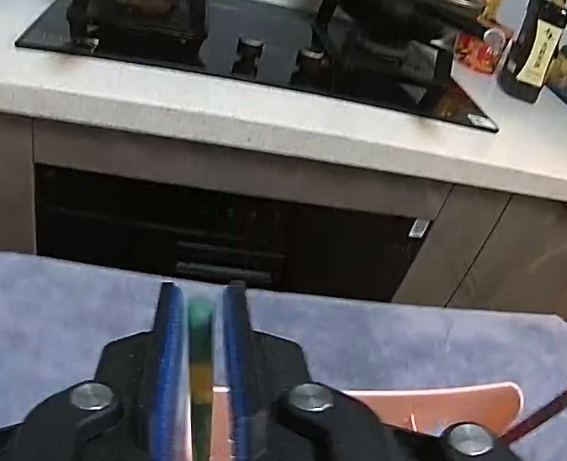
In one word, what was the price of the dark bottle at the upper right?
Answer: Unknown
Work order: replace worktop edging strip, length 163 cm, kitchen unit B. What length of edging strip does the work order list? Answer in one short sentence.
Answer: The work order lists a length of 163 cm.
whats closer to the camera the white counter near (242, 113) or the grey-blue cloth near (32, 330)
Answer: grey-blue cloth
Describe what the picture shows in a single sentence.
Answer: A black gripper holds a thin upright object with a green top above a blue-grey surface with a pink-orange item on it, in front of a pale counter with a black stove.
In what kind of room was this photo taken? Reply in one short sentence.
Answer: It was taken in a kitchen.
